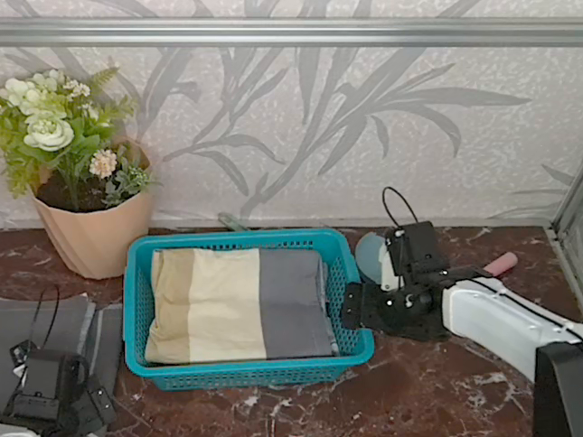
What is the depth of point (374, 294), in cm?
93.7
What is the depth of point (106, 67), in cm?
102.8
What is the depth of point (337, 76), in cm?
105.0
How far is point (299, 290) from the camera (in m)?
1.047
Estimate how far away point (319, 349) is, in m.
0.975
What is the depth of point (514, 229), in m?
1.245
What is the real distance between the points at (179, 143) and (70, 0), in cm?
29.2
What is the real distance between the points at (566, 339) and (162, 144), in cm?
74.7
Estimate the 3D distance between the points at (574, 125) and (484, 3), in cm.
30.4
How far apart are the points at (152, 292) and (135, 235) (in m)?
0.122
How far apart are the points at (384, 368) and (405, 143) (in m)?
0.395
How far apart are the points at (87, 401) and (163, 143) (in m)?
0.480
